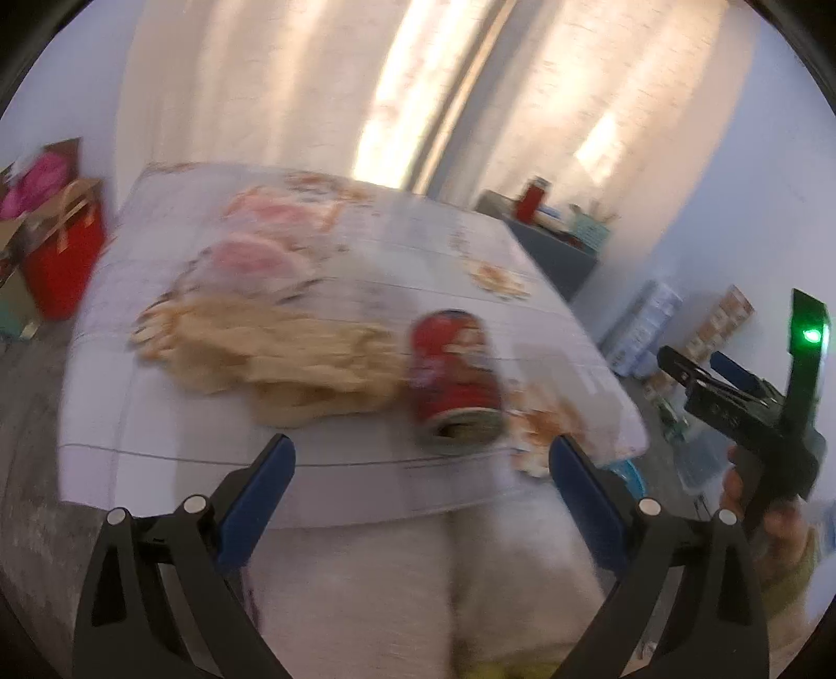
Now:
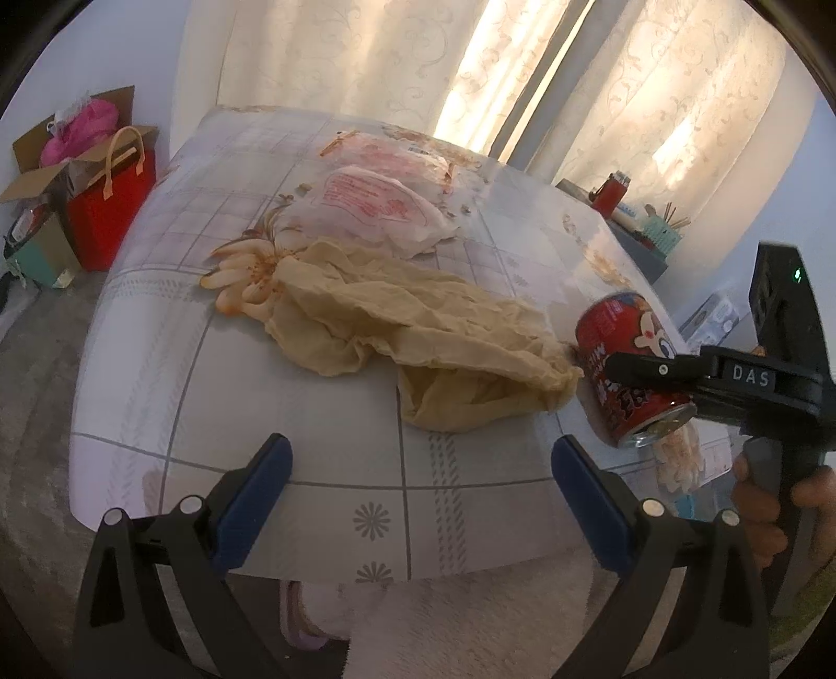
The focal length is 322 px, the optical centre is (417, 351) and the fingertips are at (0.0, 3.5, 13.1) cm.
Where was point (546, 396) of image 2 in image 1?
[356, 398]
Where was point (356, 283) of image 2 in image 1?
[226, 329]
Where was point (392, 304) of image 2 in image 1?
[243, 342]
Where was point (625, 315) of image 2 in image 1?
[439, 327]
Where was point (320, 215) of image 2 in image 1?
[212, 276]
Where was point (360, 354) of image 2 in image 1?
[228, 378]
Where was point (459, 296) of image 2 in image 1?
[301, 329]
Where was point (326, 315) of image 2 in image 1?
[205, 353]
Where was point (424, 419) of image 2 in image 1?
[265, 419]
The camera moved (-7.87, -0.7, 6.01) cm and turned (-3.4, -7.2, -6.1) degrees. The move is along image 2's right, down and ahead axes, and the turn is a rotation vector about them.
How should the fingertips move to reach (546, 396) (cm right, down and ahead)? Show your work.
Same point in image 1: (356, 398)
Lens distortion: small
Corrected for the turn = (356, 398) rotated by (3.4, 7.2, 6.1) degrees = (394, 374)
Shift in x = 394 - 546 = -152 px
Pixels from centre = 394 - 417 = -23 px
Depth = (focal length * move right - pixels from centre * move ahead) / shift = (322 * (-7.87) - (-23) * 6.01) / (-152) = (-2534.14 - (-138.23)) / (-152) = -2395.91 / (-152) = 15.8 cm
Right of the camera: about 6.7 cm
Down from the camera: about 2.3 cm
Offset = (right, down, depth) - fingertips = (6.7, 2.3, 15.8) - (0.0, 3.5, 13.1) = (6.7, -1.2, 2.7) cm
If I closed now, would that point be between the fingertips? no
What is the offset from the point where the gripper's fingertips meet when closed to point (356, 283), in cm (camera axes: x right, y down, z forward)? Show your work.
Same point in image 1: (226, 329)
Lens distortion: too large to triangulate
Depth: about 15.5 cm
Right of the camera = (x - centre x) * depth / focal length = (356 - 417) * 15.5 / 322 = -2.9 cm
Down from the camera = (y - centre y) * depth / focal length = (283 - 351) * 15.5 / 322 = -3.3 cm
Offset = (right, down, depth) - fingertips = (-2.9, -3.3, 15.5) - (0.0, 3.5, 13.1) = (-2.9, -6.8, 2.4) cm
If I closed now, would that point be between the fingertips? no
